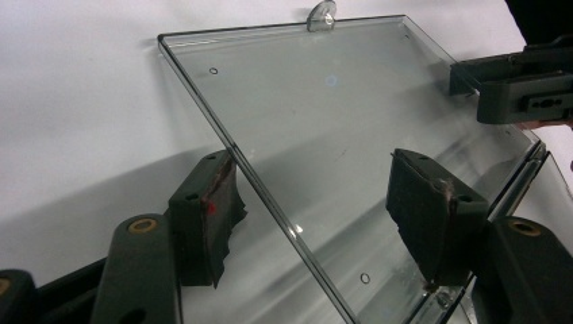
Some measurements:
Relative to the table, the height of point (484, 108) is 34 millimeters.
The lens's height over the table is 104 millimeters.
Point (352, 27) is 0 millimeters above the table.
